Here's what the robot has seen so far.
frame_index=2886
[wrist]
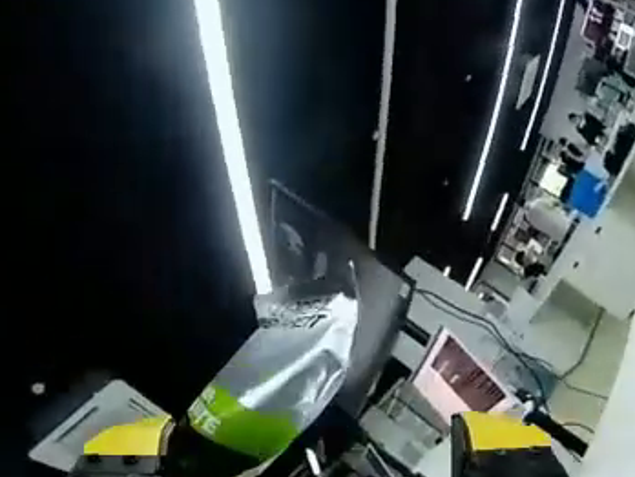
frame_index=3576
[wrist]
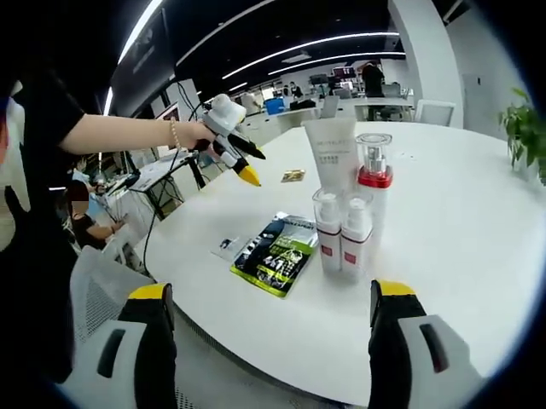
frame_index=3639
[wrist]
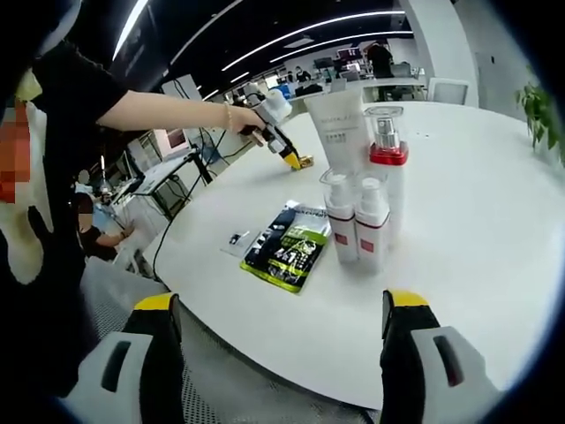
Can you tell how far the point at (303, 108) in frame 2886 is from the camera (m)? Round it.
2.5 m
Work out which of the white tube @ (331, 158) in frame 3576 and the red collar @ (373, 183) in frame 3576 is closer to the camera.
The red collar
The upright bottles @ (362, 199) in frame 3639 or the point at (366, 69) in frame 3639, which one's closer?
The upright bottles @ (362, 199) in frame 3639
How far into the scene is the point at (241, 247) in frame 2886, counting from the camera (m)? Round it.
2.8 m
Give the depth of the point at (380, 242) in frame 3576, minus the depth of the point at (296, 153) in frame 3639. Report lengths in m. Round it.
-0.3 m
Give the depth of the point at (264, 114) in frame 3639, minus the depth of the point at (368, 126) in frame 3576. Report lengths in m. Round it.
-0.4 m
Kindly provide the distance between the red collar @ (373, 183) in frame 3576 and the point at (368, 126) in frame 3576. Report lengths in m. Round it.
0.9 m
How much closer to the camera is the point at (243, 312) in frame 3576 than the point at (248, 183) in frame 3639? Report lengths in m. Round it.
0.3 m
